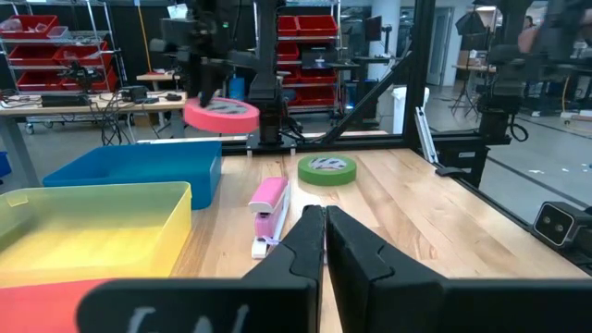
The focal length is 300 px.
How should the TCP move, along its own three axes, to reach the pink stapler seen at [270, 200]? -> left 1.7 in, then down 3.8 in, then forward 8.5 in
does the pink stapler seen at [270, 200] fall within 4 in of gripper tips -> no
